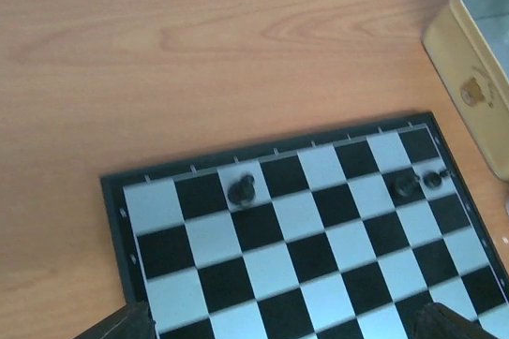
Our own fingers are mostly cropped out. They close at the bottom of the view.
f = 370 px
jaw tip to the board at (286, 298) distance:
155 millimeters.
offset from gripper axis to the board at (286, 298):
Right: 1 millimeter, down: 95 millimeters.
